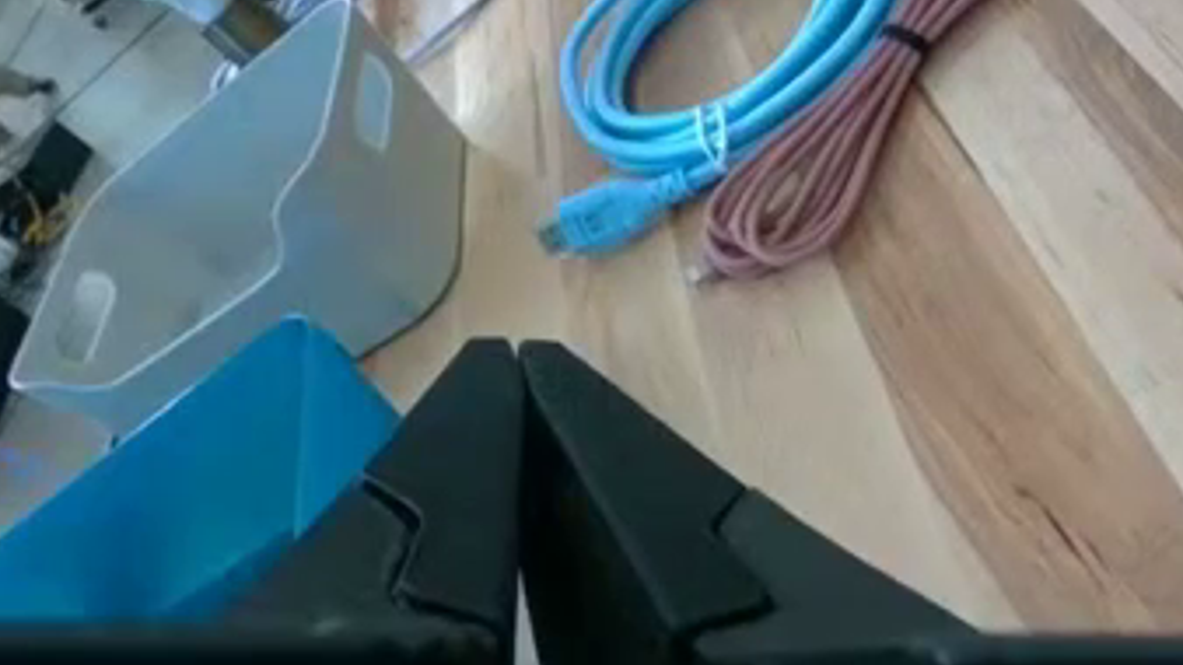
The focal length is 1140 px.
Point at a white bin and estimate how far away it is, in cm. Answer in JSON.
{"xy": [236, 215], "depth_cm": 57.6}
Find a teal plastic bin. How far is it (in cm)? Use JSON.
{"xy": [145, 547], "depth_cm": 42.3}
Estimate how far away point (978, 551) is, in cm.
23.4
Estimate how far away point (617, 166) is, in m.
0.390
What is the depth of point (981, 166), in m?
0.296
